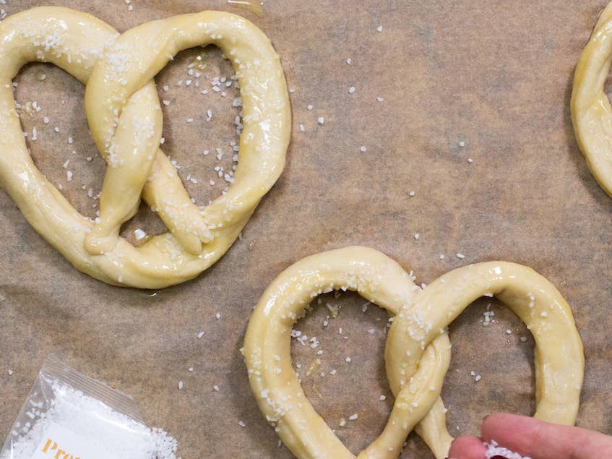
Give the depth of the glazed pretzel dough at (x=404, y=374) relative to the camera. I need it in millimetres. 494
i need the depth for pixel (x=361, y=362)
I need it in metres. 0.514
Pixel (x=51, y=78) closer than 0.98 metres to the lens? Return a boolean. true
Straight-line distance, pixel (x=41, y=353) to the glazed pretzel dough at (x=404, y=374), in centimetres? 16.9
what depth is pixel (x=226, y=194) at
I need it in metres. 0.502
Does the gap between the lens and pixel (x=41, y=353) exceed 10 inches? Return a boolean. true
